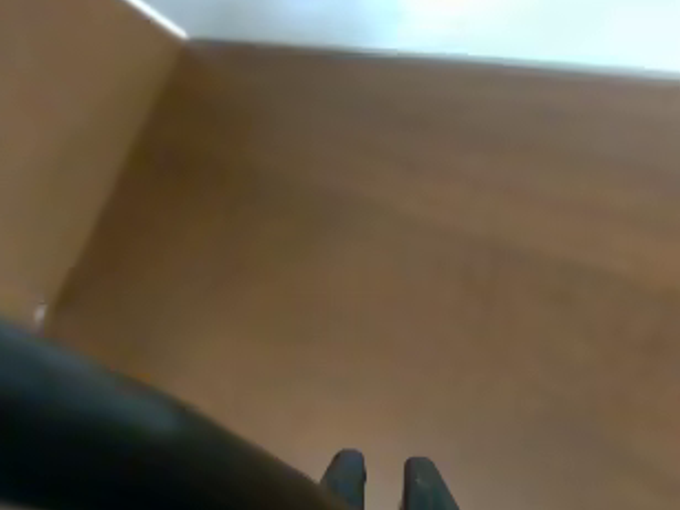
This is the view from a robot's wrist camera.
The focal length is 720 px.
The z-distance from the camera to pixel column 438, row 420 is 0.529 metres.
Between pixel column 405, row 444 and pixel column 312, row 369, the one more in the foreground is pixel column 405, row 444.
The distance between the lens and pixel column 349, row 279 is 0.641 metres.
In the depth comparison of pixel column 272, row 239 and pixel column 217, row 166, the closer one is pixel column 272, row 239.
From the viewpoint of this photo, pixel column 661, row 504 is 0.409 metres away.
